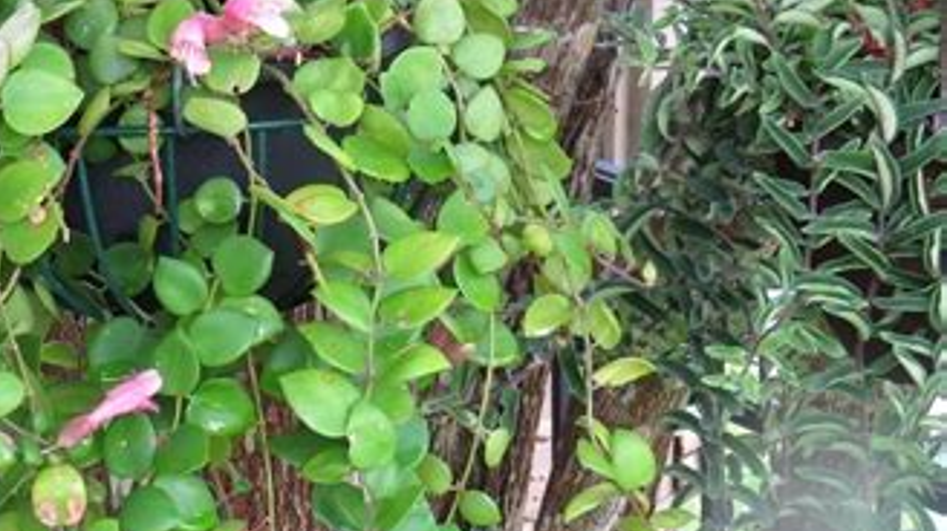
From the look of it, the black hanging pot near (212, 163) is 1.60 m from the camera.
